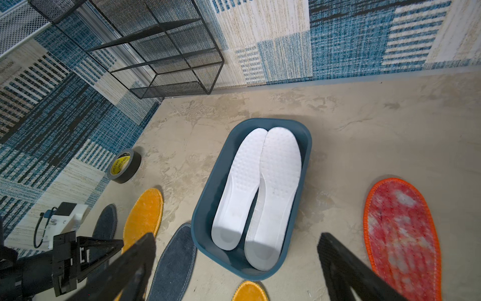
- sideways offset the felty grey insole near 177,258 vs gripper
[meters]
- 0.119 m left.
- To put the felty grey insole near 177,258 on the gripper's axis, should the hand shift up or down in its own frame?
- Down.
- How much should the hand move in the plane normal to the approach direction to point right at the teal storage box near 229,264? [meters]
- 0.013 m left, 0.159 m down.
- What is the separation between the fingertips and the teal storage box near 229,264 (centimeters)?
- 18.2 cm.
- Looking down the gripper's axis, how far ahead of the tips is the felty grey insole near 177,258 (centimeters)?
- 14.3 cm.
